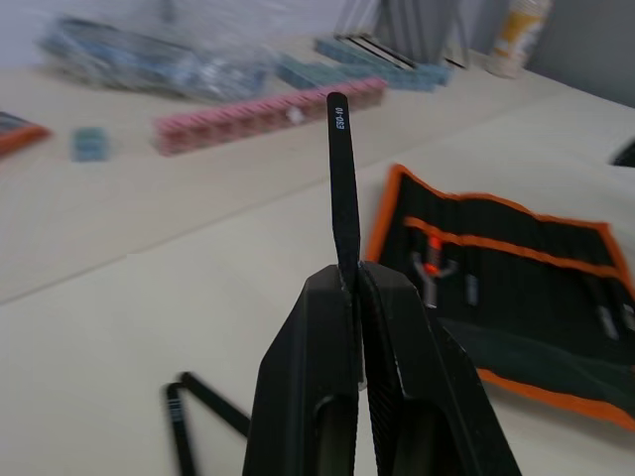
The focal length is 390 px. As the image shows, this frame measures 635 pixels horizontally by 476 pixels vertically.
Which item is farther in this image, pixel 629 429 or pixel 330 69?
pixel 330 69

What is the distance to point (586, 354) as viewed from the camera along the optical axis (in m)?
0.235

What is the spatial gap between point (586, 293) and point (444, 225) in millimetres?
113

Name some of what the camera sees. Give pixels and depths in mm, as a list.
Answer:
- slim black metal tweezer [342,169]: 110 mm

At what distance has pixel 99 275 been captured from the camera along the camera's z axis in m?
0.254

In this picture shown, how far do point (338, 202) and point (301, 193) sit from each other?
24.1cm

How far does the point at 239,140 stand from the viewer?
41.2 cm

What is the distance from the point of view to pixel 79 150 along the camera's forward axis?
0.353 metres

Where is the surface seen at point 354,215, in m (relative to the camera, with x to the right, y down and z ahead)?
(0.010, -0.006, 0.102)

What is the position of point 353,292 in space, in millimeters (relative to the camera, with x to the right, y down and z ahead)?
(8, 13, 90)

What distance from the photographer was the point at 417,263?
28.3cm

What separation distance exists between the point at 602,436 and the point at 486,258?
13.2cm

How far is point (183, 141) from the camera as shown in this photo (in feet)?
1.226

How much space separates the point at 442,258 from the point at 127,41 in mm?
443

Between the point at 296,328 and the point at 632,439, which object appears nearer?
the point at 296,328

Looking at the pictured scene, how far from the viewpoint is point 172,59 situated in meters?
0.452

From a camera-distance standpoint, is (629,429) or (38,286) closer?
(629,429)

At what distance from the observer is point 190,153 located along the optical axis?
0.383 meters
